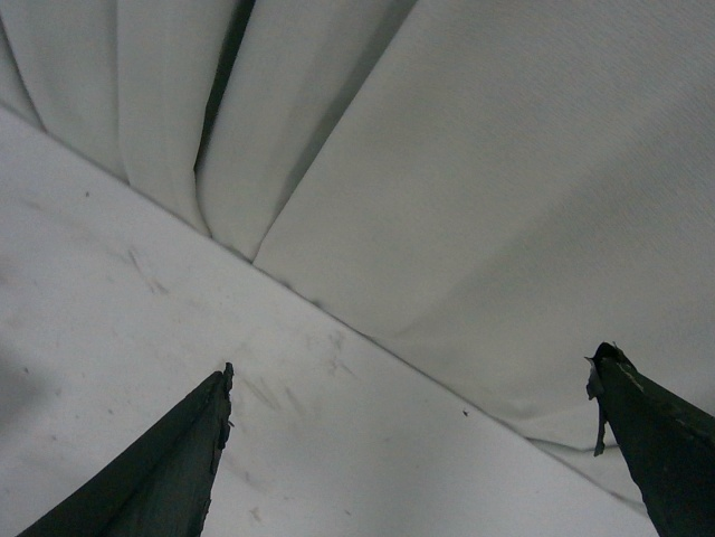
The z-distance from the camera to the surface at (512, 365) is 354 millimetres.
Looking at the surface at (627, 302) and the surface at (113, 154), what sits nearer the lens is the surface at (627, 302).
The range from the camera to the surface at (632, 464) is 88 millimetres.
